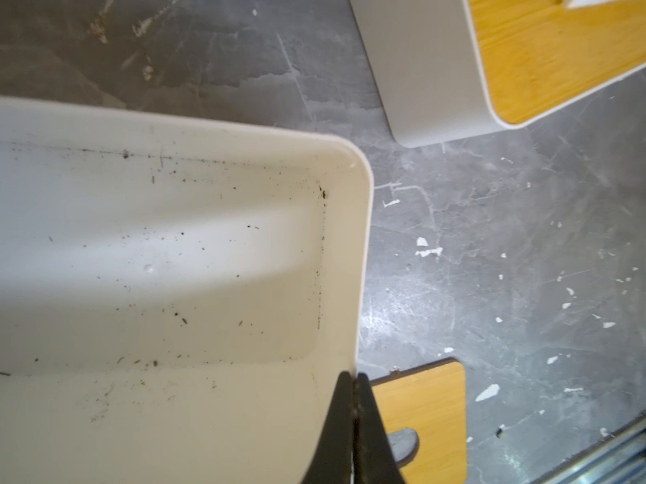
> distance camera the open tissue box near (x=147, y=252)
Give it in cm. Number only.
16.6
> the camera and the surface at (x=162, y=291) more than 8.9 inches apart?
No.
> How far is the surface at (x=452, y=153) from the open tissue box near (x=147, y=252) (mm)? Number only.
212
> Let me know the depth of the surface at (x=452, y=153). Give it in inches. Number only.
7.7
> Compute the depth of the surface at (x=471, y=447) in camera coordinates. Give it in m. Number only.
0.250
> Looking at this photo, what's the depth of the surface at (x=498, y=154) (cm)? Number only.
20.2
